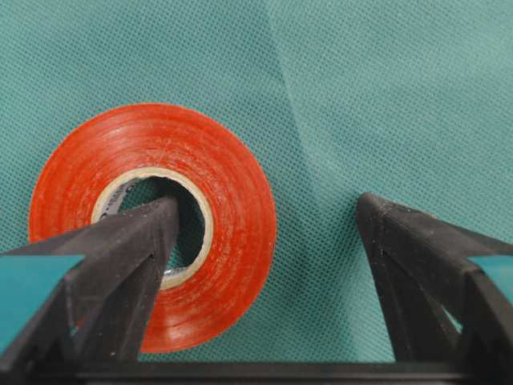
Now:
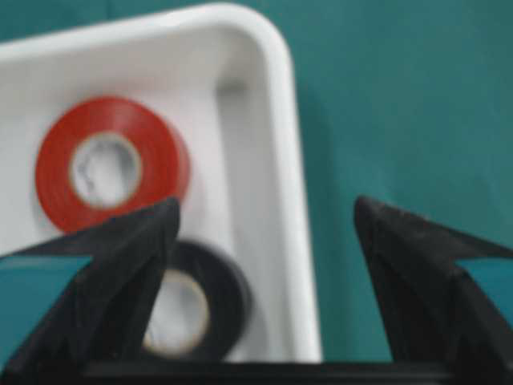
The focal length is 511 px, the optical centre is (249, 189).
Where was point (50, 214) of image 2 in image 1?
out of view
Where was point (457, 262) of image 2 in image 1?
on the gripper
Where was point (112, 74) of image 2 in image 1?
out of view
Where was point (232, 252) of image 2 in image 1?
out of view
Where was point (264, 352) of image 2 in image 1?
out of view
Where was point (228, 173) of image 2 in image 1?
out of view
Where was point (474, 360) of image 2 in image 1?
on the gripper
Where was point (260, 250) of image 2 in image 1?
out of view
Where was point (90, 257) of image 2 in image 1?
on the gripper
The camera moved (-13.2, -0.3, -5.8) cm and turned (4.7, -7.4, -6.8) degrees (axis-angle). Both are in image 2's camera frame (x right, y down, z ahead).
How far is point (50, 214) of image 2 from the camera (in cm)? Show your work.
In image 1: out of view, so can't triangulate
Depth by eye ≈ 24.1 cm
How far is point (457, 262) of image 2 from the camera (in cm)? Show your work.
In image 1: it moves with the camera, so can't triangulate
Depth by eye ≈ 10.2 cm
